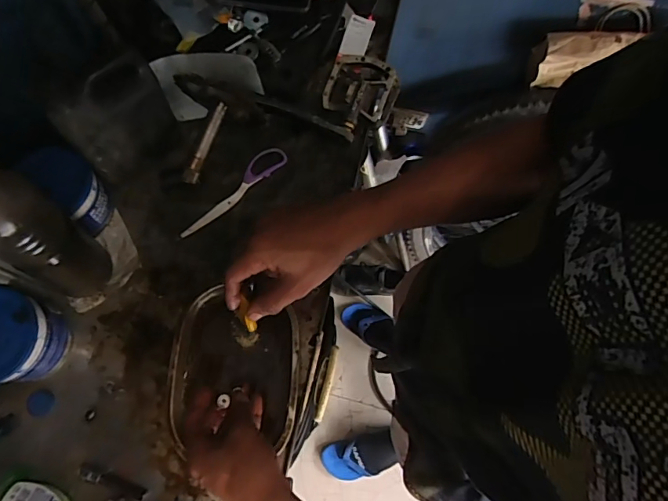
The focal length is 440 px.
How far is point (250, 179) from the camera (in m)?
0.63
